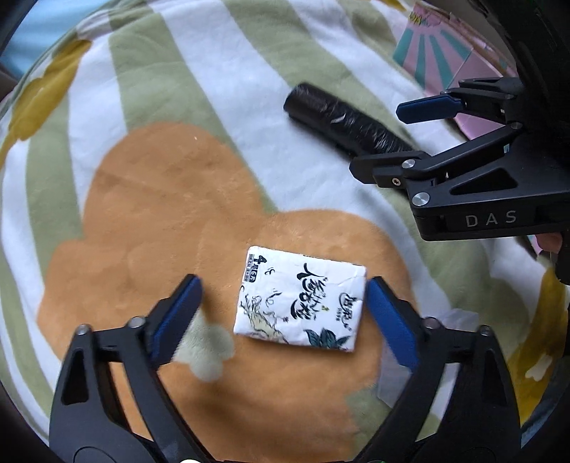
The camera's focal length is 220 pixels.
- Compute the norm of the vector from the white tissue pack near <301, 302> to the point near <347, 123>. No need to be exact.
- roughly 12 centimeters
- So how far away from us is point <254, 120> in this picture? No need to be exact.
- roughly 15 centimeters
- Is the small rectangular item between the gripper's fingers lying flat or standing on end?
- It is lying flat on the patterned cloth with its printed side facing up.
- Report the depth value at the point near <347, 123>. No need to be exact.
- roughly 14 centimeters
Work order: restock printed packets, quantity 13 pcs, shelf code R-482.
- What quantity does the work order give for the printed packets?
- 13 pcs
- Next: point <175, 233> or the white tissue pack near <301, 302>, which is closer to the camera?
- the white tissue pack near <301, 302>
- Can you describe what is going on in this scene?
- A gripper with blue-tipped fingers is positioned around a small white packet with dark printing, on a cloth with green and white stripes and large orange-brown flower shapes. Farther back, a second black gripper marked DAS is next to a dark cylindrical object. Part of a pink item with teal stripes shows in the upper right.
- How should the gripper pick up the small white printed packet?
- Close the fingers gently on its two short ends so the packet isn't crushed, then lift it straight up.
